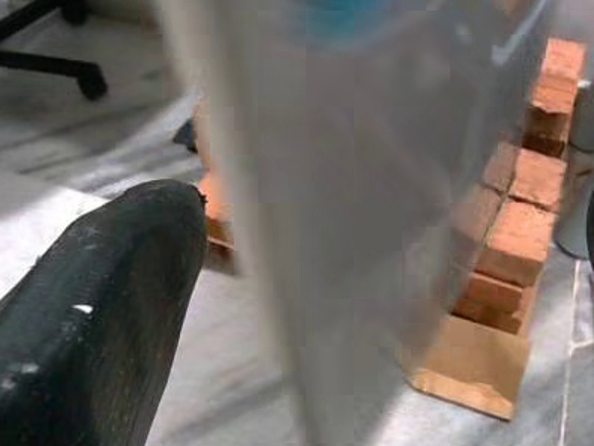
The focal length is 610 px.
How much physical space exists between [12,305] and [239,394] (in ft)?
2.67

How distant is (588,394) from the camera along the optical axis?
0.78 metres

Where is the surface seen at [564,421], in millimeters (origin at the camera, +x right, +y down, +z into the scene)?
(344, 255, 768)

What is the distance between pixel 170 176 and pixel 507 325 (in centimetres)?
63.3

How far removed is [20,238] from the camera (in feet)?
3.45

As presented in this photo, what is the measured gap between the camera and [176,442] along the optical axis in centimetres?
82.1

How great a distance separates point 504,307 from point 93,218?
78.5 cm

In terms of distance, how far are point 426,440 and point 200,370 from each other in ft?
1.06

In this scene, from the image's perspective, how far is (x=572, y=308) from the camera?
0.86 meters

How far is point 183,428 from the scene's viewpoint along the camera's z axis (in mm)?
830

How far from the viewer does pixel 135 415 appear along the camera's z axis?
3.12 inches

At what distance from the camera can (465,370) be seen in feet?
2.59

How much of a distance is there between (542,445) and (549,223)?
0.916ft

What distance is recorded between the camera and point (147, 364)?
0.08 m

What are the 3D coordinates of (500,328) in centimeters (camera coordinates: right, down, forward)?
(27.3, 14.1, 80.5)

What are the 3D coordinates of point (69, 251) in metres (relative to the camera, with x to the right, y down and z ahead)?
(-0.026, 0.003, 0.073)

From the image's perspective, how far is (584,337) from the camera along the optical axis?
83.0 centimetres
